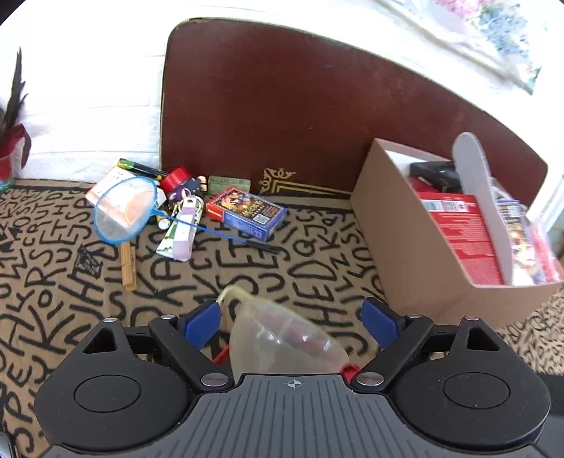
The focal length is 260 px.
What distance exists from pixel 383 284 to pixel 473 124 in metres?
0.338

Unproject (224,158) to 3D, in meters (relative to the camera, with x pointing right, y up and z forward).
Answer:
(-0.085, 0.104, 0.374)

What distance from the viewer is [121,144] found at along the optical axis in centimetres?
34.6

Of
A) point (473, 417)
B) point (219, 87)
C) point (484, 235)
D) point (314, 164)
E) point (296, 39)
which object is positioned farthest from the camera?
point (314, 164)

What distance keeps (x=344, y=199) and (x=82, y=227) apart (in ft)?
1.315

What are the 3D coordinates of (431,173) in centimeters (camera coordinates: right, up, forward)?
(22.1, 8.6, 34.3)

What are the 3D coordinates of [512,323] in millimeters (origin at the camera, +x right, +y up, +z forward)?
(357, -142, 272)

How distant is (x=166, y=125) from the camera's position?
1.081 feet

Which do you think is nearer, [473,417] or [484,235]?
[473,417]

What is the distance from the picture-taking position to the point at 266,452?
3.6 centimetres

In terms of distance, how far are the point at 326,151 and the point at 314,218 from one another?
10.2cm

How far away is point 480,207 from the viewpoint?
256 mm

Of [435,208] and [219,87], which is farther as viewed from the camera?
[219,87]

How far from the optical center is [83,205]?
0.304 meters

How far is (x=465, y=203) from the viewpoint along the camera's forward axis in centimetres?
25.9

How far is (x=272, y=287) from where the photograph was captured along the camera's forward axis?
27.3cm

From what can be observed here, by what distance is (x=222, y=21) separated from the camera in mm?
249

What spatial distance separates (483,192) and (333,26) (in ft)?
0.957

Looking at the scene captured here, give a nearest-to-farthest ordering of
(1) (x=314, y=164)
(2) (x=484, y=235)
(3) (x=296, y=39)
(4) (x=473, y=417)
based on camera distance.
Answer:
(4) (x=473, y=417) < (2) (x=484, y=235) < (3) (x=296, y=39) < (1) (x=314, y=164)

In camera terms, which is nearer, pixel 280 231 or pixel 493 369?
pixel 493 369

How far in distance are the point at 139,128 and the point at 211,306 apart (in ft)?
1.101

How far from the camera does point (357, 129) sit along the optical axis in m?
0.361

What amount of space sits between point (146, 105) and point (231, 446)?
15.88 inches
